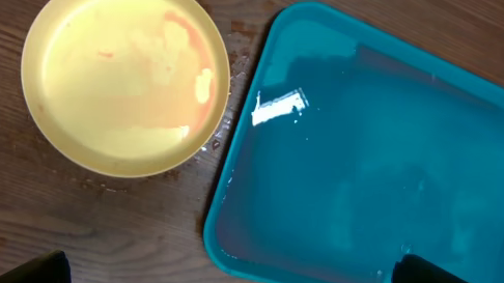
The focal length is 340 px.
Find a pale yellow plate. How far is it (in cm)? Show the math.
Pixel: (126, 71)
Endpoints: (21, 75), (228, 75)
Span in the image = 228 − 21 = 207 px
Physical span ≈ 18.5 cm
Depth = focal length × physical span / span in the image = 340 × 18.5 / 207 = 30.4 cm
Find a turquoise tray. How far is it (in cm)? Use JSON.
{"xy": [387, 181], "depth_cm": 40.0}
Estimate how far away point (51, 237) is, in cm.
32.6
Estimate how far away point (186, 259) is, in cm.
35.6
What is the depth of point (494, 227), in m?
0.44
